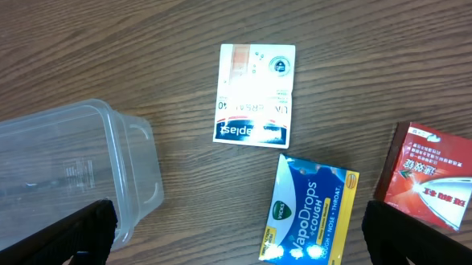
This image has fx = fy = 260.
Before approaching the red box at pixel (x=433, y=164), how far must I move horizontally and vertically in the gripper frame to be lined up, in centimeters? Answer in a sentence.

Move the gripper 18.9 centimeters to the right and 7.1 centimeters down.

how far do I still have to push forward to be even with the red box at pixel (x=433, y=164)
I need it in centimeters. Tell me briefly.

Estimated 13.8 centimeters.

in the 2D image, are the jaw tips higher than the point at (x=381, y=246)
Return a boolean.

True.

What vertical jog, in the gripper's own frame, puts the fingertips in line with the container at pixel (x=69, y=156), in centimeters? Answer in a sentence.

Shift 11.6 centimeters down.

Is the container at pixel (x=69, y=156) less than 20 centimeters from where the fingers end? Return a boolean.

false

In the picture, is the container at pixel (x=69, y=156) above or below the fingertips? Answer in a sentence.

In the picture, the container at pixel (x=69, y=156) is above the fingertips.

